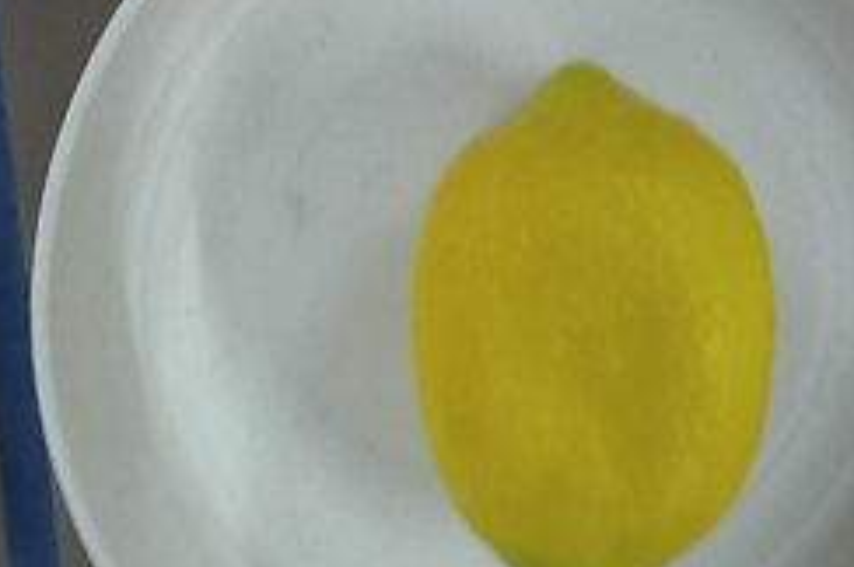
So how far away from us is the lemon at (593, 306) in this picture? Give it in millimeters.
262mm
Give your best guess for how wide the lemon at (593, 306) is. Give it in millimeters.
69mm
